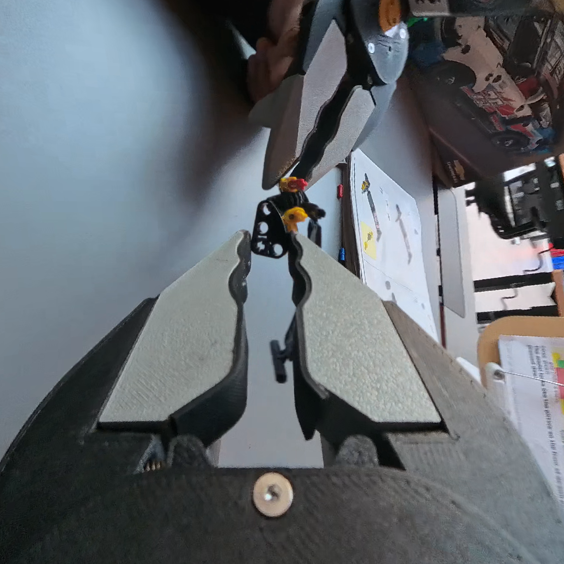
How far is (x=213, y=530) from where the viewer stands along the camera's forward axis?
0.047 meters

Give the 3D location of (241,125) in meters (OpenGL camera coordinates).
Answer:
(-0.035, 0.134, -0.275)

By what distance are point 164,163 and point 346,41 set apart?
0.139m

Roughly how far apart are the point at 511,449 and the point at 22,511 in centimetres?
8.2

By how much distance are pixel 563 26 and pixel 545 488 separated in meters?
0.677

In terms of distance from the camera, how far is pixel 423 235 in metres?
0.529

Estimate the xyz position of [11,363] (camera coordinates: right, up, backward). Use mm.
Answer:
(-124, -37, -149)

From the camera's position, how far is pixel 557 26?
47.4cm

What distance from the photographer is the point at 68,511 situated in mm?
52

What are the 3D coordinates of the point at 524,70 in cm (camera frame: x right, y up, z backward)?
(38.0, 33.4, -51.9)

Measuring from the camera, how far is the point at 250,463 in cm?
23.4

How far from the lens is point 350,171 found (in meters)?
0.371

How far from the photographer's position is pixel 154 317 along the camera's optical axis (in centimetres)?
8.8

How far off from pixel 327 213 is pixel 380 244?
87mm

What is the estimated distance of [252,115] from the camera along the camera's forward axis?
221 millimetres

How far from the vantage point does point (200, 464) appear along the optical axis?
0.058 m

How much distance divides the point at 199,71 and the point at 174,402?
0.267 metres
